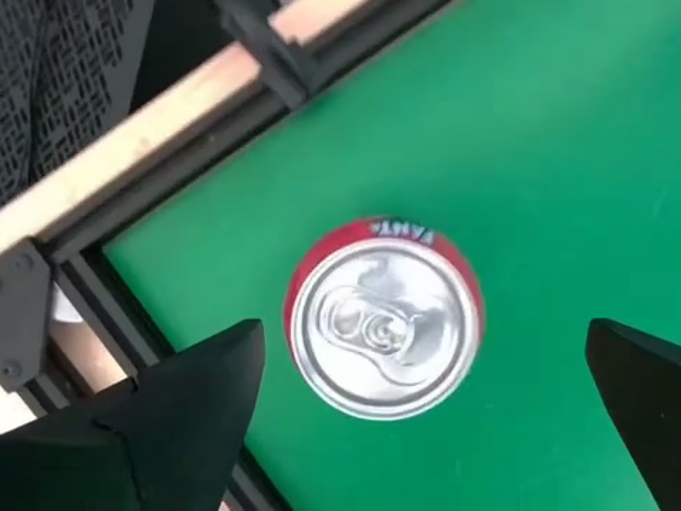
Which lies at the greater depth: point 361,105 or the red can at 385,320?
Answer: Point 361,105.
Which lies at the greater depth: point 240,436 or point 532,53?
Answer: Point 532,53.
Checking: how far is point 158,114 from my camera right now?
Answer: 246 mm.
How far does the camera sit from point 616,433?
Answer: 237 mm.
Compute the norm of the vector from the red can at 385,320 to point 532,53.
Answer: 190 mm.
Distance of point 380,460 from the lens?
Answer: 248 mm.
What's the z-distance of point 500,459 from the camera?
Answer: 244 mm.
